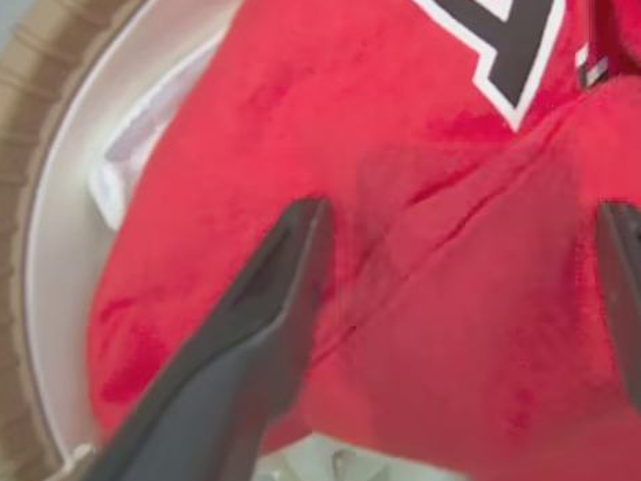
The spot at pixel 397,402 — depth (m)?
0.107 m

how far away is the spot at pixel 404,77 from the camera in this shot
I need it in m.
0.098 m

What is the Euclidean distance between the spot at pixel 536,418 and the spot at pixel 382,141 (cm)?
5.2 cm

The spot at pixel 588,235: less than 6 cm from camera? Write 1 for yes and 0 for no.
0

